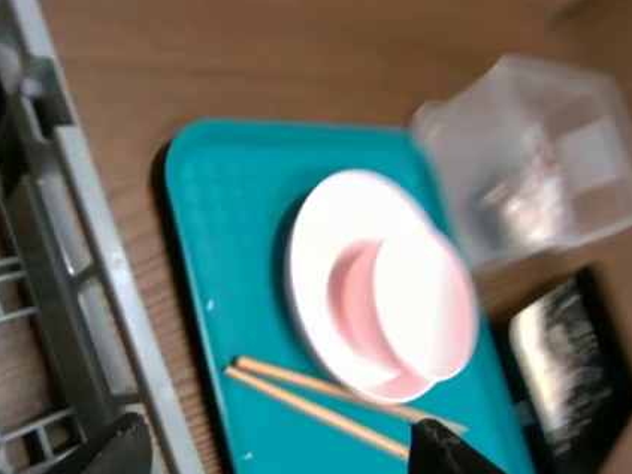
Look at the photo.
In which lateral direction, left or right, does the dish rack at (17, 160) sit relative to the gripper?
left
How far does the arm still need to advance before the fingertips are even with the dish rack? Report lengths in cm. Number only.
14.7
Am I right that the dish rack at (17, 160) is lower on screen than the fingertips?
no
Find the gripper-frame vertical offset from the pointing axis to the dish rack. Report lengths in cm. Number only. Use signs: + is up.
1.9
